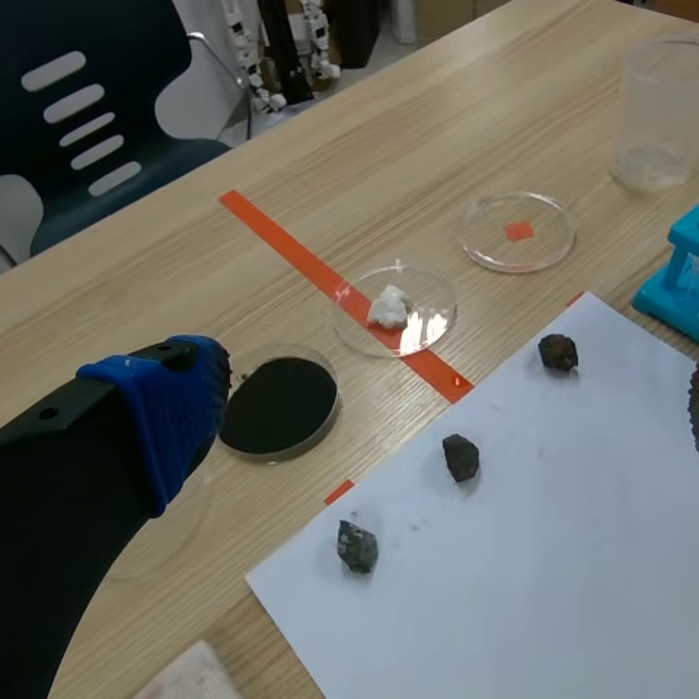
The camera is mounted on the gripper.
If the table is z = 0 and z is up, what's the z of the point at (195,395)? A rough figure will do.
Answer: It's 23 cm up.
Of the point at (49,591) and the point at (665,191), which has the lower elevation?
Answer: It's the point at (665,191).
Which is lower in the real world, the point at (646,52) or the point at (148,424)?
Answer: It's the point at (646,52).
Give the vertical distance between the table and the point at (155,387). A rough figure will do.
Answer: Its height is 24 cm.
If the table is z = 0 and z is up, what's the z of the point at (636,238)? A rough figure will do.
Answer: It's 0 cm up.
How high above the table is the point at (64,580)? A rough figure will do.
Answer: It's 25 cm up.
